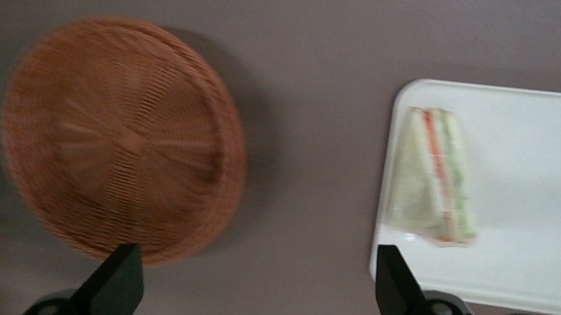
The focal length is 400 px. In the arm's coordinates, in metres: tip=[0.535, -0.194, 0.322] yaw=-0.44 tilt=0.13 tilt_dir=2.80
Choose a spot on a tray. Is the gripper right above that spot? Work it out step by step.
Tray: at (541, 177)
Spot straight below the gripper: (313, 118)
Offset right in the image ≈ 0.259 m
Offset up in the image ≈ -0.066 m
Image right, in the arm's axes = (cos(yaw), sin(yaw)) = (cos(-0.44), sin(-0.44)) = (0.905, -0.426)
Image up, in the arm's axes = (-sin(yaw), cos(yaw)) = (0.426, 0.905)
Move = offset right × image right + offset up × image up = 0.259 × (0.905, -0.426) + (-0.066) × (0.426, 0.905) = (0.206, -0.170) m
New position = tip + move = (0.535, -0.194) + (0.206, -0.170) = (0.741, -0.364) m
Distance to move = √(0.206² + (-0.170)²) = 0.267 m
Lined up (within 0.02 m)? 0.267 ≥ 0.02, so no
